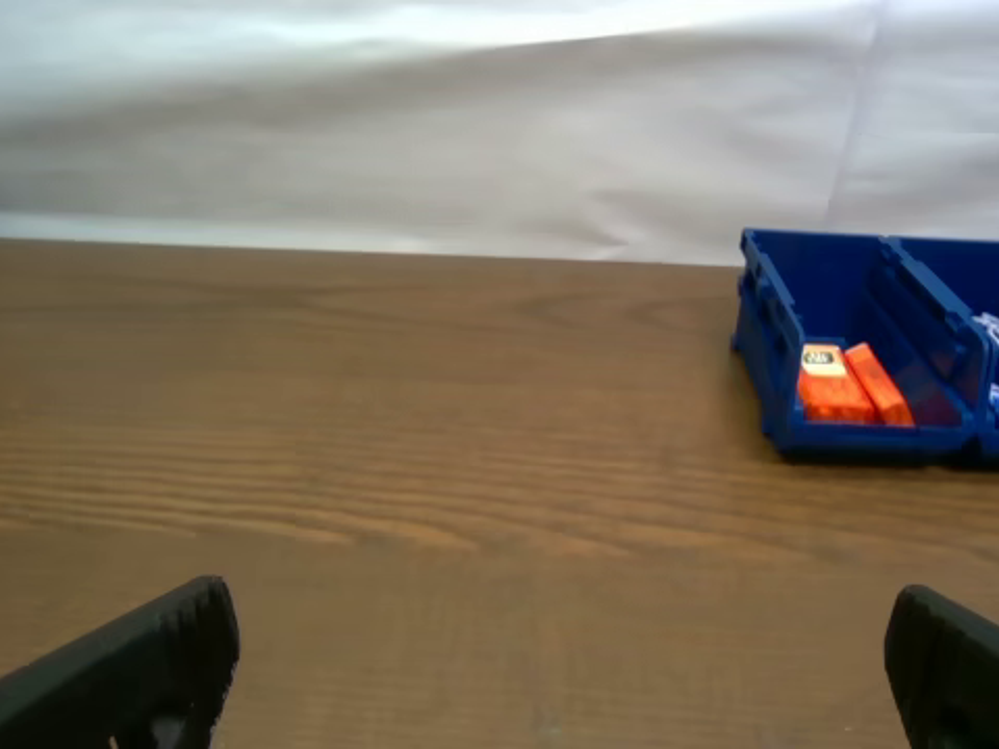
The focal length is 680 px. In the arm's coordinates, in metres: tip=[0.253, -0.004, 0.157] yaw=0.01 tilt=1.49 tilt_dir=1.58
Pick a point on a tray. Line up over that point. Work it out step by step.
Tray: pixel (775, 358)
Where the gripper would land: below the picture
Error right in the picture: about 0.115 m
Error up in the picture: about 0.273 m
Picture right, in the arm's axes = (cos(yaw), sin(yaw)) = (cos(0.01), sin(0.01)) = (1.000, 0.010)
Picture up, in the arm's axes = (-sin(yaw), cos(yaw)) = (-0.010, 1.000)
Move = error right * picture right + error up * picture up = 0.115 * (1.000, 0.010) + 0.273 * (-0.010, 1.000) = (0.112, 0.274) m
Target = tip + move = (0.253, -0.004) + (0.112, 0.274) = (0.365, 0.270) m
Distance to move = sqrt(0.112^2 + 0.274^2) = 0.296 m
Lined up before the move (within 0.02 m)? 0.296 >= 0.02, so no
